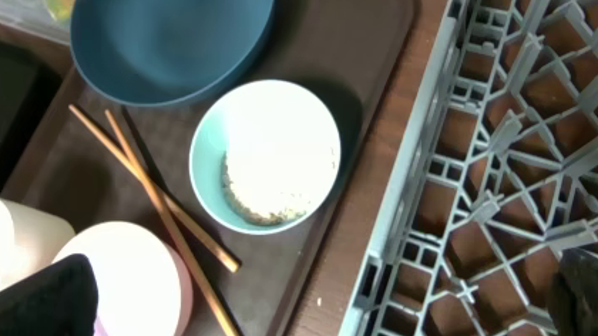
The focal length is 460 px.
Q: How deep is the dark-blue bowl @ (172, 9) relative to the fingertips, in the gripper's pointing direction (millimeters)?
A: about 403mm
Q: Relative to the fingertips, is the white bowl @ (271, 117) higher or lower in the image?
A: higher
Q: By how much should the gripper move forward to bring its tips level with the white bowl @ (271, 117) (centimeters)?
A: about 28.4cm
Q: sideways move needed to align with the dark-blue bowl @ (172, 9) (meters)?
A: left by 0.148m
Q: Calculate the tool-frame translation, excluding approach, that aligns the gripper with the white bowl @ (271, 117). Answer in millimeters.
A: left by 40mm; down by 86mm
